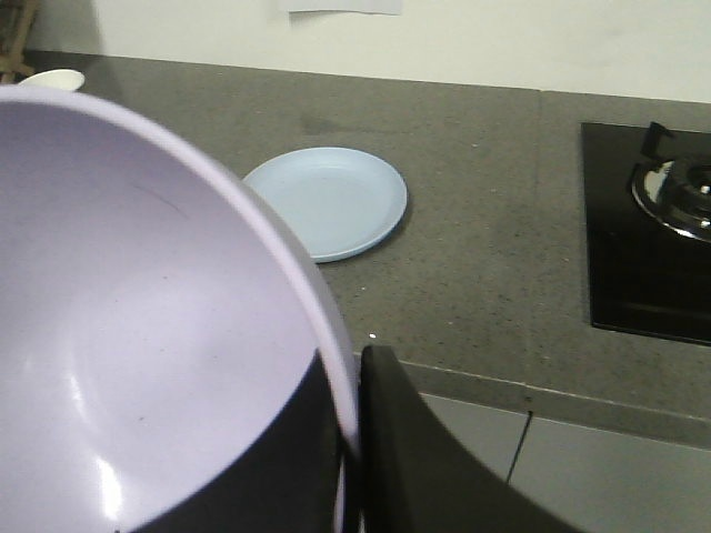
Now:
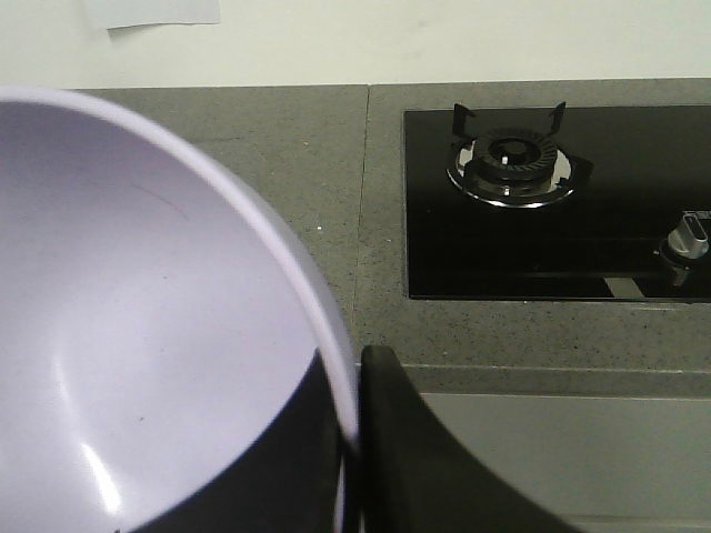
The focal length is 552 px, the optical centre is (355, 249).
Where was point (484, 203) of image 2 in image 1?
[676, 234]
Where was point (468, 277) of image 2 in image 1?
[659, 312]
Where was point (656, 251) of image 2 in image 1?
out of view
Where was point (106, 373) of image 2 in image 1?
moved
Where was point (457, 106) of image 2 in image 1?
[653, 124]
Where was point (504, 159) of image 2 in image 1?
[705, 188]
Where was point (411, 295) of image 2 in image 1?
[594, 323]
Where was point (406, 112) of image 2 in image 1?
[583, 124]
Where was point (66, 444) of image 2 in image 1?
moved
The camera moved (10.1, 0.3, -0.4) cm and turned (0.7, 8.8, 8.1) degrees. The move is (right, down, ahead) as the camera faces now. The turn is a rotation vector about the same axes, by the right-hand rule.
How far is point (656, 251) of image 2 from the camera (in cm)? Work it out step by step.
Match in image 1: out of view, so can't triangulate
Depth ≈ 63.3 cm
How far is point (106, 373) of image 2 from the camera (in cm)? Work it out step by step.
Match in image 1: it moved, so can't triangulate
Depth ≈ 16.1 cm
